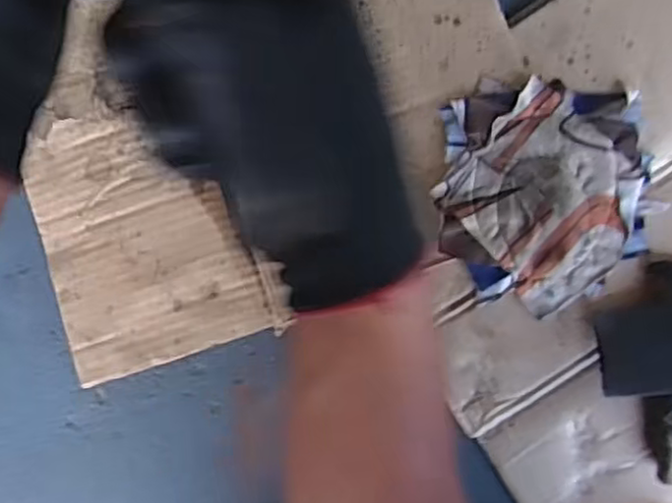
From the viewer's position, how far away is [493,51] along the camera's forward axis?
1.876 feet

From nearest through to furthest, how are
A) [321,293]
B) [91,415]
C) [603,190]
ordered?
[321,293]
[603,190]
[91,415]

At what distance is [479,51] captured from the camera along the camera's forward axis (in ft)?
1.88

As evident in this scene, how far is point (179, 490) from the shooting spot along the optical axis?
610 millimetres

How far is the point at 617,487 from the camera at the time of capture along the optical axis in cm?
55.6

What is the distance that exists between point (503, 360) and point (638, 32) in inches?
11.60

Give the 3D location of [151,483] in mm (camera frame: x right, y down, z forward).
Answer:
(-154, 196, 614)

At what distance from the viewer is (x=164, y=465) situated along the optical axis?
0.61 m

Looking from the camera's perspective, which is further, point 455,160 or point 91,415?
point 91,415

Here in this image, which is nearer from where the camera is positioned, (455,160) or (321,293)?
(321,293)

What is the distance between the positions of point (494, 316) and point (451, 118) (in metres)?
0.17

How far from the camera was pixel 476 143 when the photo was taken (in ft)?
1.84

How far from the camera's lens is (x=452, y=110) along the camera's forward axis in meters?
0.57

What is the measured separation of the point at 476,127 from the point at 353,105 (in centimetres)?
35.7

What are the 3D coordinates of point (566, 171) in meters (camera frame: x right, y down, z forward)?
(0.185, -0.064, 0.547)

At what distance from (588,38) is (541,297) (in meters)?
0.22

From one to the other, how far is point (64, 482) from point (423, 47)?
474 millimetres

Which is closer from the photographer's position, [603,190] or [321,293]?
[321,293]

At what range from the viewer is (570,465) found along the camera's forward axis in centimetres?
56.4

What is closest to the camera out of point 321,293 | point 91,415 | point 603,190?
point 321,293

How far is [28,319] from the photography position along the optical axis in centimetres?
63.0

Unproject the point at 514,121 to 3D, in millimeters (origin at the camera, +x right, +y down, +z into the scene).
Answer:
(144, -105, 553)

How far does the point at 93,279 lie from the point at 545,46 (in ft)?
1.40
